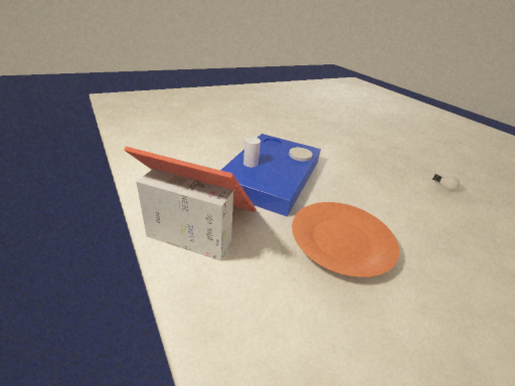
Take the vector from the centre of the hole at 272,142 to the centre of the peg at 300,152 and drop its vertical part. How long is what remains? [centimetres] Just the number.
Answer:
6.7
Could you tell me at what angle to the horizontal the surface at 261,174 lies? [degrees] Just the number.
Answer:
0
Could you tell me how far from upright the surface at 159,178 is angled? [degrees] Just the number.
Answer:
90
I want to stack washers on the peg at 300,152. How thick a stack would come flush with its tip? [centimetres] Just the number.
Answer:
0.6
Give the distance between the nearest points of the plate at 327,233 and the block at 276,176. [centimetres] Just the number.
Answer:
1.4
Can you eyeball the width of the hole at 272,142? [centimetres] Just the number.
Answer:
3.6
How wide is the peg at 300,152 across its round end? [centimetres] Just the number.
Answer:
4.1
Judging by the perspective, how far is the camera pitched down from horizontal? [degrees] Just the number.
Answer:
35
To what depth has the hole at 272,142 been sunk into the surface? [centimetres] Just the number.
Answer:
0.4
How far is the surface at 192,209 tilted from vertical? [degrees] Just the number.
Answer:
0
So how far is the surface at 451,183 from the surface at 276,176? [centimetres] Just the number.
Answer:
32.0
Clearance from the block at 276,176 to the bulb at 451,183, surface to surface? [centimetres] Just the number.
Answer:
21.1
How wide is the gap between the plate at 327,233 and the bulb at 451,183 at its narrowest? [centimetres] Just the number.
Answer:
19.9
